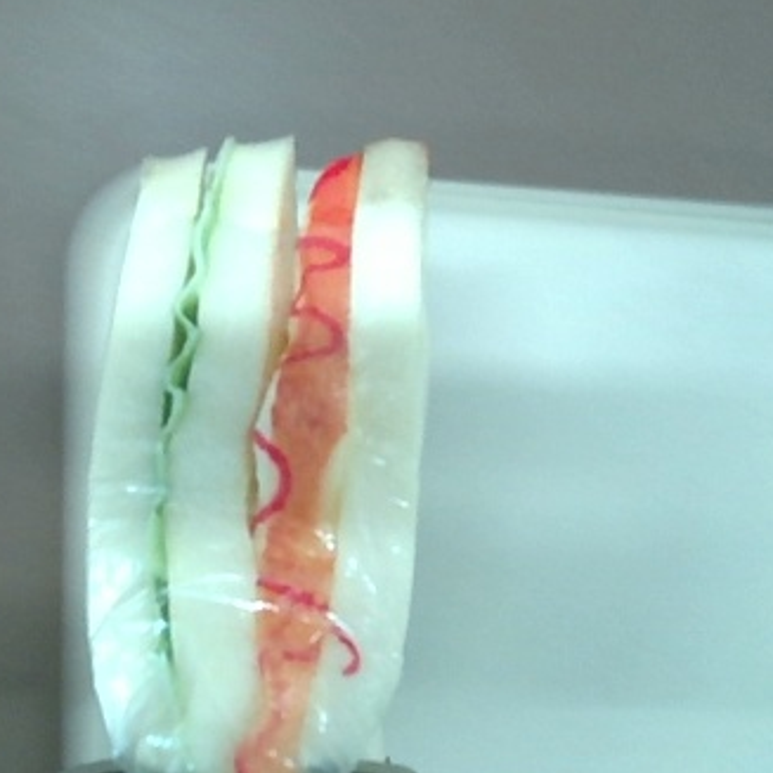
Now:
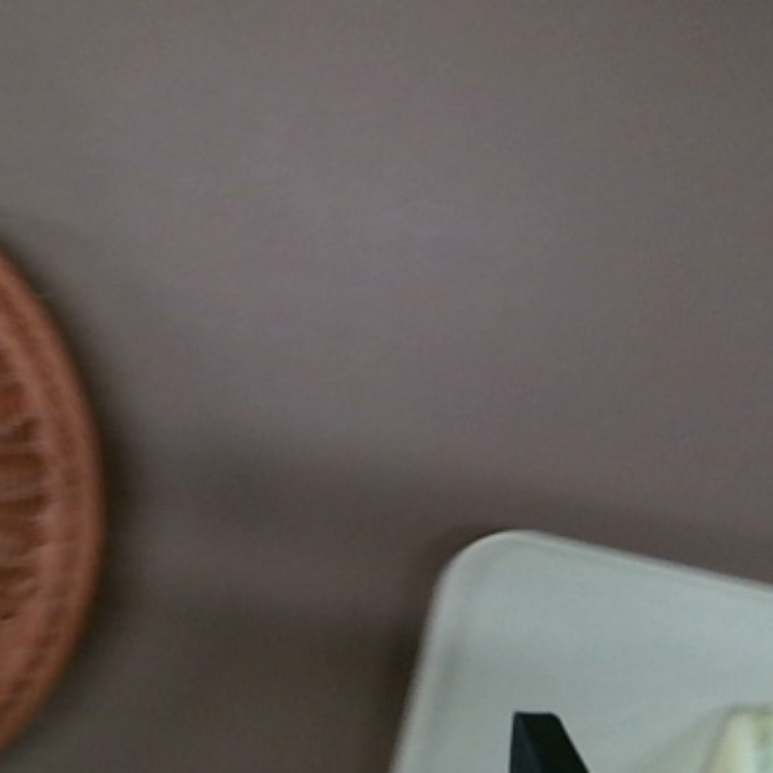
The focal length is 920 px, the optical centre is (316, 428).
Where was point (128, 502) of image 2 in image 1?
out of view
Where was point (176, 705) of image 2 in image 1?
out of view
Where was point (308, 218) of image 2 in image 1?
out of view
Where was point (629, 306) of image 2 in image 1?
out of view
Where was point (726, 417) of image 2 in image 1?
out of view
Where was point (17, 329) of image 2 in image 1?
out of view
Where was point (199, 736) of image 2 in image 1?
out of view
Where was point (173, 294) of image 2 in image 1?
out of view
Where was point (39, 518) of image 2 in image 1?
out of view
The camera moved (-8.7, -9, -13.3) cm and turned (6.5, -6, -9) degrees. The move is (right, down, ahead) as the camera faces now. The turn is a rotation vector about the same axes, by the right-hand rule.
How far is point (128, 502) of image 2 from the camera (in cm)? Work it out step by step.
Same point in image 1: out of view, so can't triangulate
Estimated depth ≈ 42.1 cm
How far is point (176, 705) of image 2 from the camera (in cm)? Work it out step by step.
Same point in image 1: out of view, so can't triangulate
Estimated depth ≈ 43.0 cm
